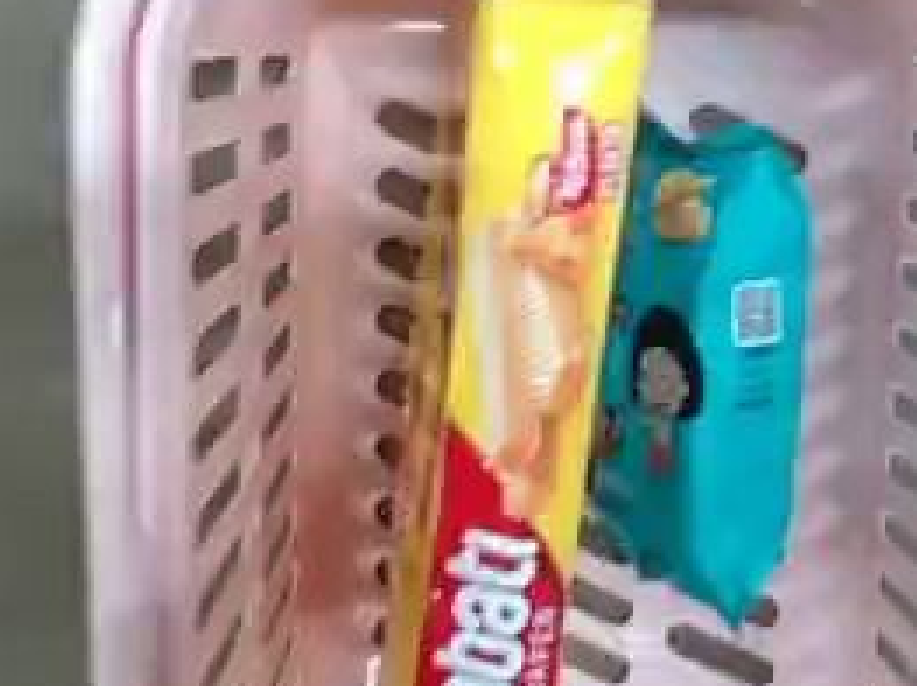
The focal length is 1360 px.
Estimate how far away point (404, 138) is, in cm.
36.0
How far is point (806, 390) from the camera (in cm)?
37.0
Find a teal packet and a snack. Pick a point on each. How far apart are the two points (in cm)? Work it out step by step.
Teal packet: at (698, 446), depth: about 32.1 cm
Snack: at (495, 509), depth: about 27.8 cm
Difference across the image: about 5.2 cm
Depth difference = 32.1 - 27.8 = 4.3 cm
Straight-line distance = sqrt(difference across the image^2 + depth difference^2) = sqrt(5.2^2 + 4.3^2) = 6.7 cm
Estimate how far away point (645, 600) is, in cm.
38.3
